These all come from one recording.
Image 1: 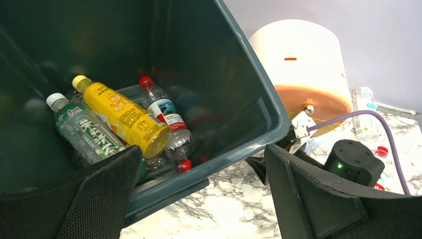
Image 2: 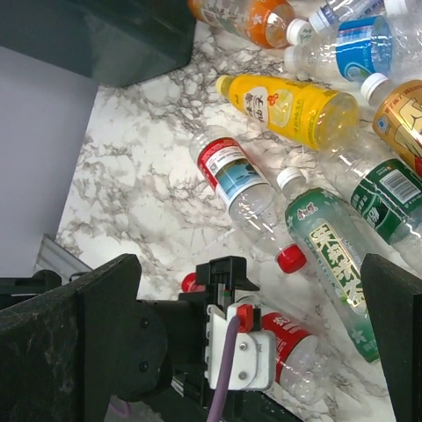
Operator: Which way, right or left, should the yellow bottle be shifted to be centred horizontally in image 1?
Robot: right
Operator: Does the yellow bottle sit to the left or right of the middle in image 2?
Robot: right
